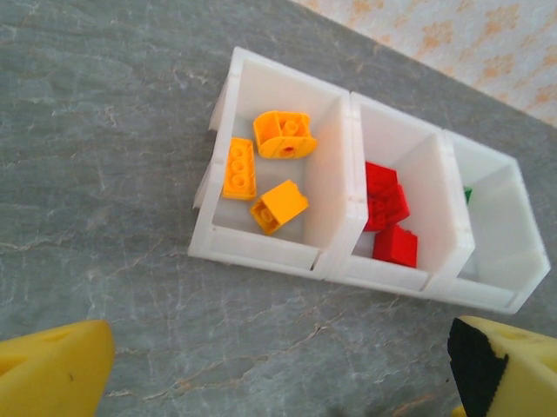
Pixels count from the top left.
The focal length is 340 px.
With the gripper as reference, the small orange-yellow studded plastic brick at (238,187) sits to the left.
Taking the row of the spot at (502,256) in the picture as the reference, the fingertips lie below it.
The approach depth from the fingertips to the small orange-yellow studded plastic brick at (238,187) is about 22.6 cm.
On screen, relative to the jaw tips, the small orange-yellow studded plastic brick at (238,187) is higher.
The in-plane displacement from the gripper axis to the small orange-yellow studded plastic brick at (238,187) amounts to 3.7 cm to the left and 4.8 cm down.
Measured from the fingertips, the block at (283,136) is 25.7 cm away.
